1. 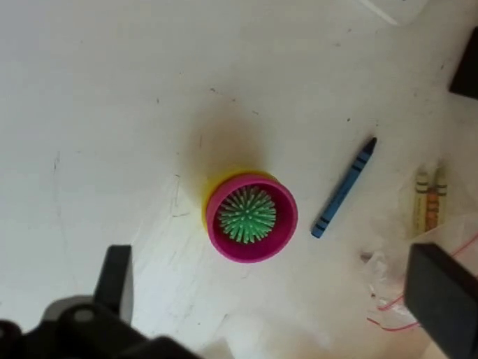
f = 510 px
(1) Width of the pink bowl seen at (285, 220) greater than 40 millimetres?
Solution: Yes.
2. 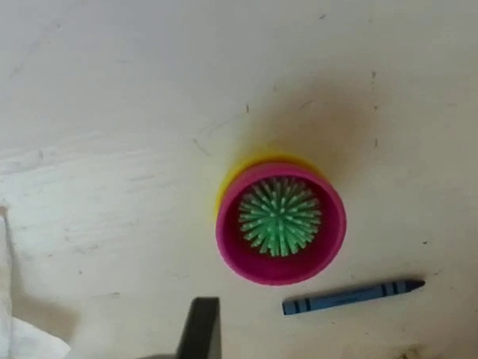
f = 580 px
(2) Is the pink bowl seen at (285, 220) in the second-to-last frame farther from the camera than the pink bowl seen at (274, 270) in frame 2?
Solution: Yes.
